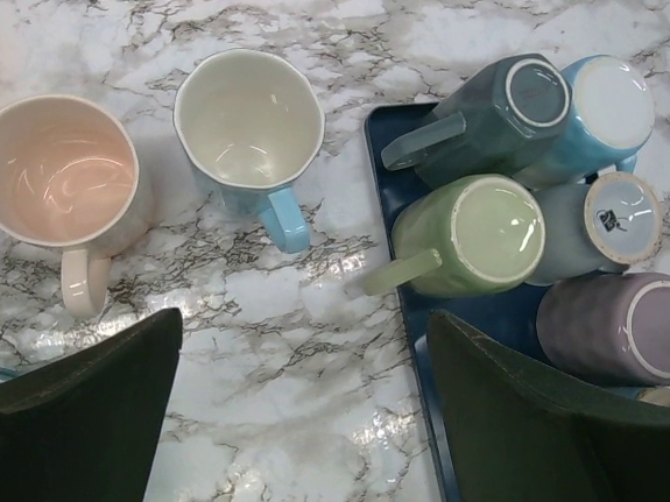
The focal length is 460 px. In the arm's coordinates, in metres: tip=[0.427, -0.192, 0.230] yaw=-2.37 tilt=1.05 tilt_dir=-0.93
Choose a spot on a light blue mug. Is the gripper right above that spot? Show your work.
Light blue mug: at (613, 117)
Where the gripper would land: (257, 330)
Gap right in the picture ≈ 0.252 m
Gap up in the picture ≈ 0.153 m
Picture right, in the arm's axes = (cos(yaw), sin(yaw)) = (cos(-2.37), sin(-2.37)) = (-0.717, -0.697)
Picture up, in the arm's axes = (-sin(yaw), cos(yaw)) = (0.697, -0.717)
Move = gap right × picture right + gap up × picture up = 0.252 × (-0.717, -0.697) + 0.153 × (0.697, -0.717) = (-0.074, -0.285) m
Goal = tip + move = (0.427, -0.192) + (-0.074, -0.285) = (0.353, -0.477) m
Distance to move = √((-0.074)² + (-0.285)²) = 0.294 m
Lined up (within 0.02 m)? 0.294 ≥ 0.02, so no
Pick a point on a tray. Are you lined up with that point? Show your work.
Tray: at (503, 316)
Where the gripper would land: (257, 330)
Gap right in the picture ≈ 0.212 m
Gap up in the picture ≈ 0.011 m
Picture right, in the arm's axes = (cos(yaw), sin(yaw)) = (cos(-2.37), sin(-2.37)) = (-0.717, -0.697)
Picture up, in the arm's axes = (-sin(yaw), cos(yaw)) = (0.697, -0.717)
Move = gap right × picture right + gap up × picture up = 0.212 × (-0.717, -0.697) + 0.011 × (0.697, -0.717) = (-0.144, -0.156) m
Goal = tip + move = (0.427, -0.192) + (-0.144, -0.156) = (0.283, -0.348) m
Distance to move = √((-0.144)² + (-0.156)²) = 0.212 m
Lined up (within 0.02 m)? 0.212 ≥ 0.02, so no
